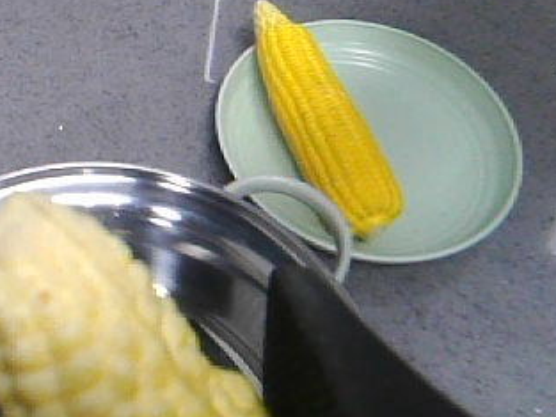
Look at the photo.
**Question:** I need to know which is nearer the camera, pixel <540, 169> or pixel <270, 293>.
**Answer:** pixel <270, 293>

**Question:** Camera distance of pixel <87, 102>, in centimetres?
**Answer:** 59.5 centimetres

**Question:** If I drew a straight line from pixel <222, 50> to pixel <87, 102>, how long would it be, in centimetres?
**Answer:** 11.2 centimetres

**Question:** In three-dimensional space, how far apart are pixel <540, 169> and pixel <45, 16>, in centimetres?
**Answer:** 36.7 centimetres

